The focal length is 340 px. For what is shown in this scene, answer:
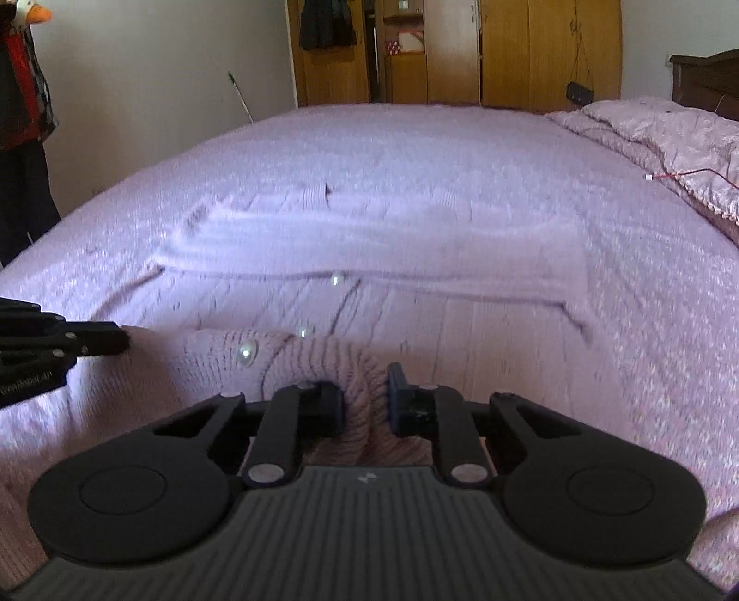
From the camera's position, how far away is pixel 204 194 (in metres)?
0.551

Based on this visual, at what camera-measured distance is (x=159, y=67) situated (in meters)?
1.585

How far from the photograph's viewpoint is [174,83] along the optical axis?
1760 millimetres

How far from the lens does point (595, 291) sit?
279 millimetres

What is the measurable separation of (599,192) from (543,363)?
441mm

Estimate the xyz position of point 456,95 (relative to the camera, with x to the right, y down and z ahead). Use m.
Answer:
(0.694, -1.562, 2.473)

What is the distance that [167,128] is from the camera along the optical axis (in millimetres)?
1828

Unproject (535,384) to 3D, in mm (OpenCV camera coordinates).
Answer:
(108, 65, 205)

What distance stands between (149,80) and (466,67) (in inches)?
91.99

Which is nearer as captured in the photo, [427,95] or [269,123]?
[269,123]

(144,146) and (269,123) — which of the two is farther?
(144,146)

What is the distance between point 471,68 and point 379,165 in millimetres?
2416

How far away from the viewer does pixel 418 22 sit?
238.2 cm

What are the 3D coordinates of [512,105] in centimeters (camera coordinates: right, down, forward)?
(114.7, -146.9, 237.4)

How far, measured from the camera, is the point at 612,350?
219 millimetres

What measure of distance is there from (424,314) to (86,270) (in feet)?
1.511

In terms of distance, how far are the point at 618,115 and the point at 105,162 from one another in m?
2.486

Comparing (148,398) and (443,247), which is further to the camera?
(443,247)

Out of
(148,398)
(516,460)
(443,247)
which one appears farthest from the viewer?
(443,247)

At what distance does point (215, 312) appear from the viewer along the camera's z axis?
29.4 centimetres

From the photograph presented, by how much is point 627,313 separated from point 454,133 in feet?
2.404

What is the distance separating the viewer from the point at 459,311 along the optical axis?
0.890 ft

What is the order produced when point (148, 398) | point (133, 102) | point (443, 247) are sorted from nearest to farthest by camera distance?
point (148, 398) < point (443, 247) < point (133, 102)
